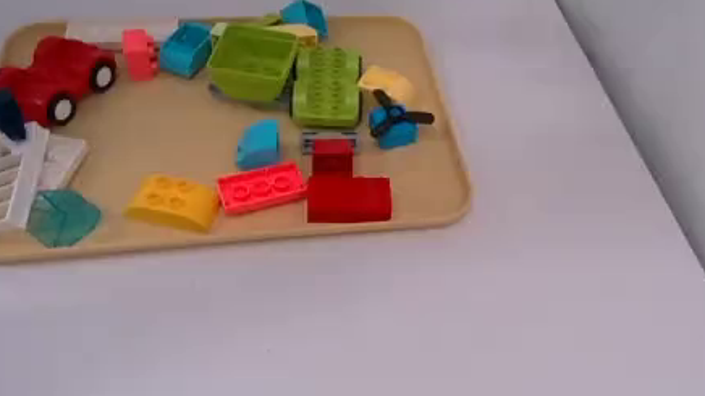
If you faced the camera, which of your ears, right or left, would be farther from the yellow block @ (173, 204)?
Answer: left
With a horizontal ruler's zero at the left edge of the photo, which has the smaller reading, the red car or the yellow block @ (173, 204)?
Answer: the red car
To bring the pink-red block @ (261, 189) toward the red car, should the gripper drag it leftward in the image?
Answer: yes
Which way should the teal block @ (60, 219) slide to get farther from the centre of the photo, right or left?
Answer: left
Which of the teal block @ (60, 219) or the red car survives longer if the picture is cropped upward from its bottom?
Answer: the red car
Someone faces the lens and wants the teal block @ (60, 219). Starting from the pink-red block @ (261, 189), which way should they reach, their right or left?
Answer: right
